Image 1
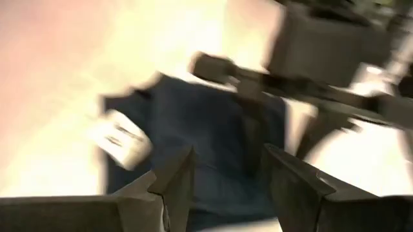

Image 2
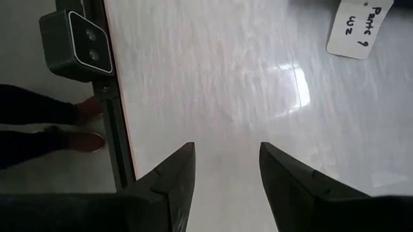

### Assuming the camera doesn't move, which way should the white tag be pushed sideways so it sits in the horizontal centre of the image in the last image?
left

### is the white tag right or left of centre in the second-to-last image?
left

